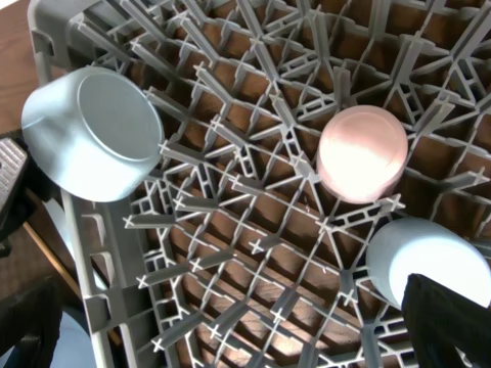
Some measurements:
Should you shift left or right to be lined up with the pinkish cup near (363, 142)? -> Right.
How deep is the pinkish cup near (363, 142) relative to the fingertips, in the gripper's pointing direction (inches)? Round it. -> 6 in.
